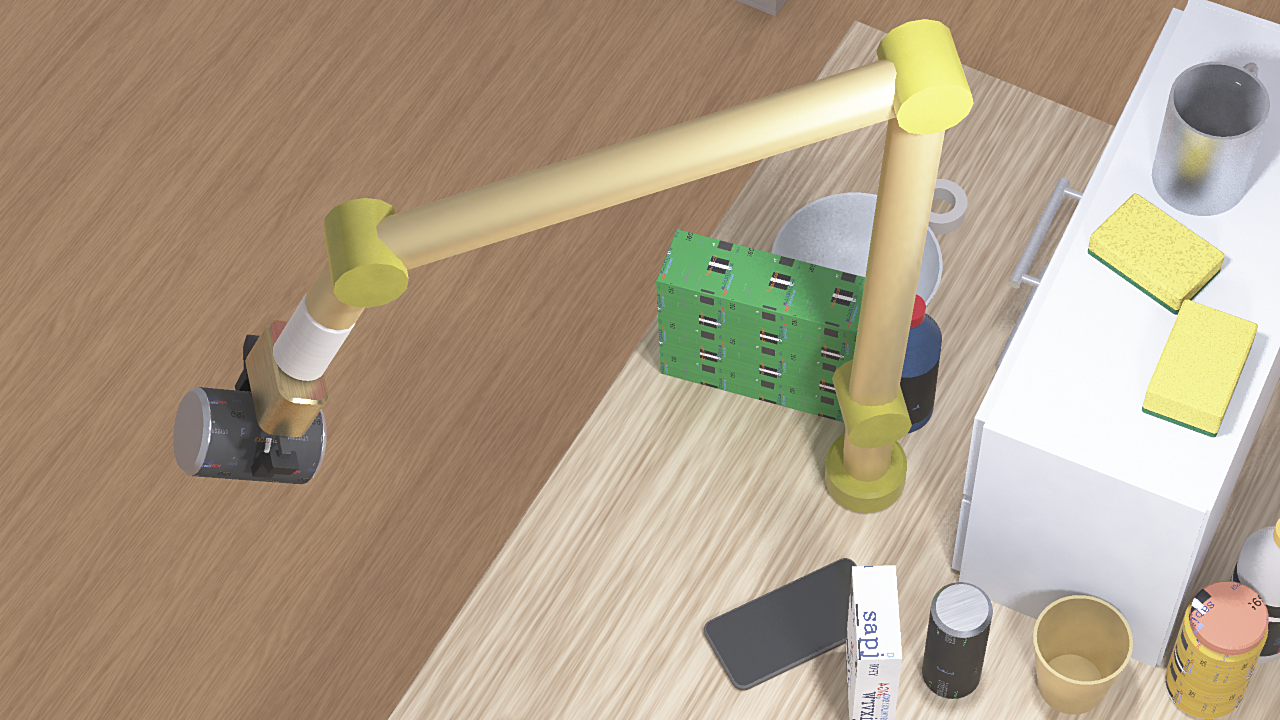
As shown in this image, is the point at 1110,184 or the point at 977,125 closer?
the point at 1110,184

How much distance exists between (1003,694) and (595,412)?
18.84 inches

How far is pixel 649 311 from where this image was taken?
347.8 centimetres

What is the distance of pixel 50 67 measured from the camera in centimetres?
375.0

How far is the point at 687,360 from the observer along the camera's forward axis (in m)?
2.399

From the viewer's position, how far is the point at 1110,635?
2.206 m

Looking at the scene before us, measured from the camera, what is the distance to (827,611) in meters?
2.284

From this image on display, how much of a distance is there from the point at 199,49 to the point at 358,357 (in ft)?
2.030

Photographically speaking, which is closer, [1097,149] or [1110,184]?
[1110,184]

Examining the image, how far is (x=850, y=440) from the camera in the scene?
7.325ft

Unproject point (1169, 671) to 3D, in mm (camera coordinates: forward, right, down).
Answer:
(2214, 470, 276)

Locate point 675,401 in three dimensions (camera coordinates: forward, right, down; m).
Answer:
(2.419, 0.034, 0.040)

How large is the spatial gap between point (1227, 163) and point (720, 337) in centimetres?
50.6

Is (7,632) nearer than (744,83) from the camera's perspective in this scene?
Yes

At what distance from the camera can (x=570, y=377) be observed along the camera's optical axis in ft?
11.237

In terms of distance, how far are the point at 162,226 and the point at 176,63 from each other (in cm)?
30.0

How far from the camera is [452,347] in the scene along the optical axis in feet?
11.344
